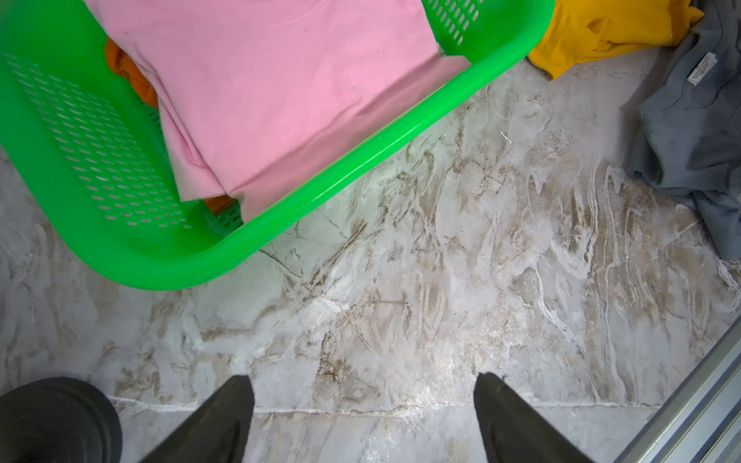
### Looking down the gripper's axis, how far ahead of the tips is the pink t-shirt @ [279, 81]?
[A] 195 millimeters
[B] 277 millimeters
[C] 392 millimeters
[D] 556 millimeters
A

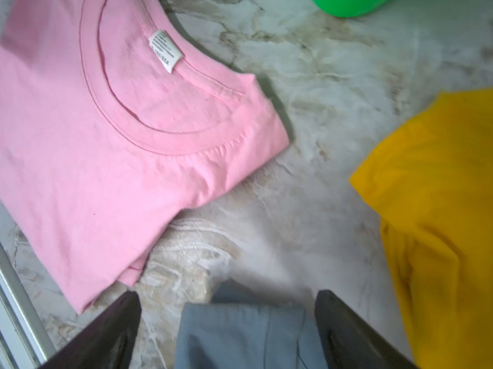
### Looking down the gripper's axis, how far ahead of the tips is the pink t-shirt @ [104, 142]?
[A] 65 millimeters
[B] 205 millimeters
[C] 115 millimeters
C

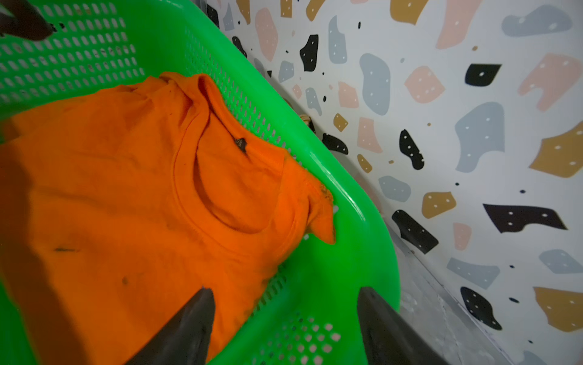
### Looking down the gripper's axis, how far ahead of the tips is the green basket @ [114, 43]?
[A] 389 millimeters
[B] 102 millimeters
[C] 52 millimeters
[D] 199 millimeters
D

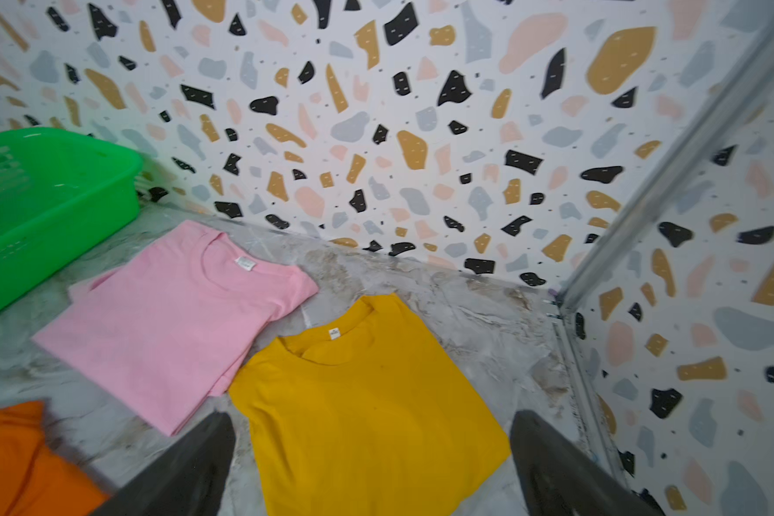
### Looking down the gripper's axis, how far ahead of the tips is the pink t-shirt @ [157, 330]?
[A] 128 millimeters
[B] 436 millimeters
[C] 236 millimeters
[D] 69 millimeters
C

